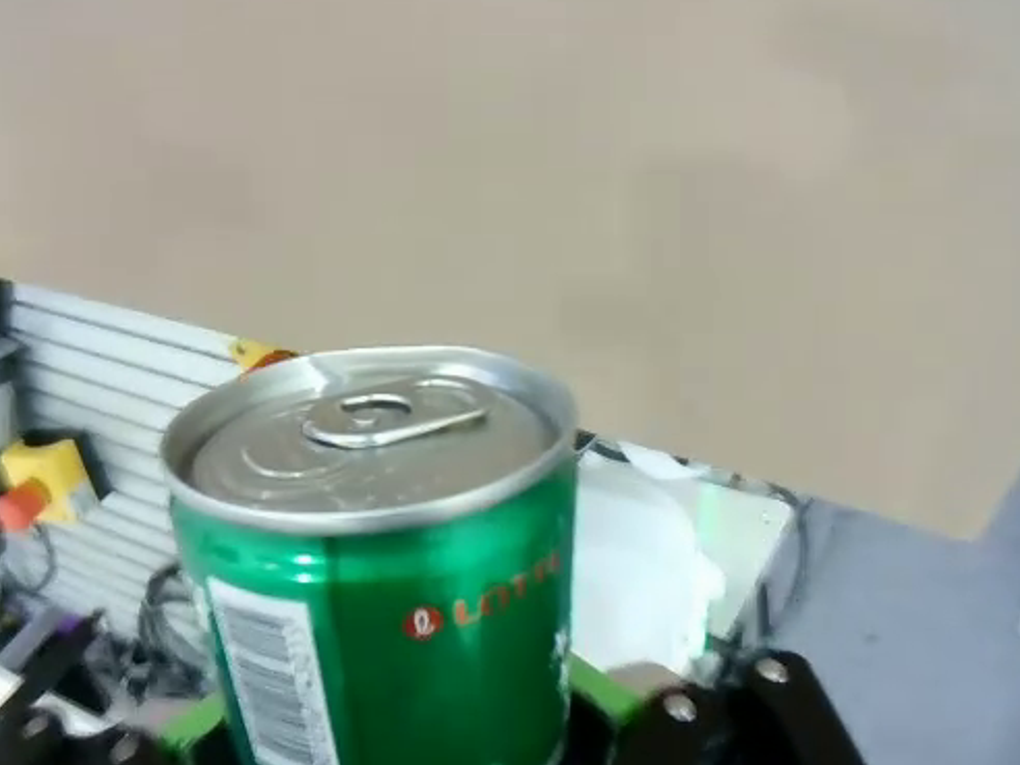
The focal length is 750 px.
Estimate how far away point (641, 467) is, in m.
0.472
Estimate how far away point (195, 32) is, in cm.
30.6
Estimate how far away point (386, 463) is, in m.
0.085
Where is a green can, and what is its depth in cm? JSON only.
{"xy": [376, 502], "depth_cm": 7.7}
